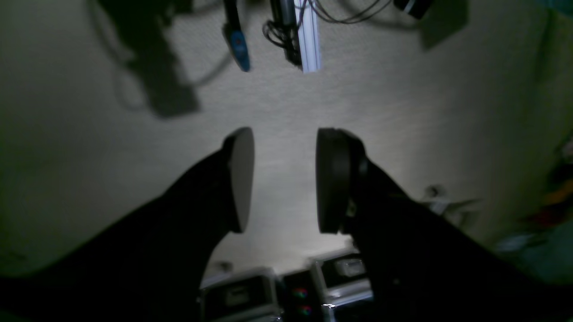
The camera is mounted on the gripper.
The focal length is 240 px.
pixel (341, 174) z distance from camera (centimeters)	8.4
